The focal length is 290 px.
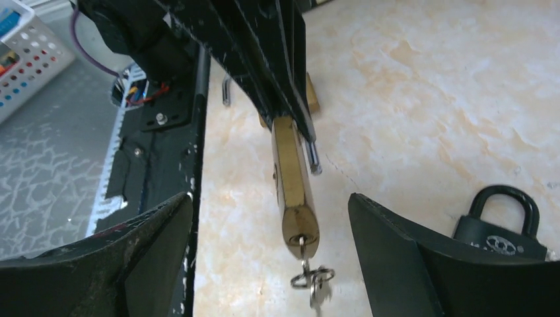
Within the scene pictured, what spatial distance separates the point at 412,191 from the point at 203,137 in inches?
9.41

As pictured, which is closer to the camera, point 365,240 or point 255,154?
point 365,240

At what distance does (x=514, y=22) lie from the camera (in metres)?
0.302

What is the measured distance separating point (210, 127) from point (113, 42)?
5.61 inches

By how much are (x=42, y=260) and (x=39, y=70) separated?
53.6cm

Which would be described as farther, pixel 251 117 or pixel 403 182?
pixel 251 117

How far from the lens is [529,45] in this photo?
0.937ft

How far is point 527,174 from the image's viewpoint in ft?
0.758

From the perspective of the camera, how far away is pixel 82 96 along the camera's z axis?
43.7 cm

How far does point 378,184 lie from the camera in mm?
260

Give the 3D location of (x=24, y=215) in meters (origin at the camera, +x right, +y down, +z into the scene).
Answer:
(-0.314, 0.068, 0.347)

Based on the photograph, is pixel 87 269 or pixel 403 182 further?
pixel 403 182

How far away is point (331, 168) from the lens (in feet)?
0.916

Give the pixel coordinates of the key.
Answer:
[310, 281]

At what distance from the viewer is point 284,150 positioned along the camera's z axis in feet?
0.420

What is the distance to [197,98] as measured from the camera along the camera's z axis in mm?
370

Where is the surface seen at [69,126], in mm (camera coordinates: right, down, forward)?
(-306, -49, 410)

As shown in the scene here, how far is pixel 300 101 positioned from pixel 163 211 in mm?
92
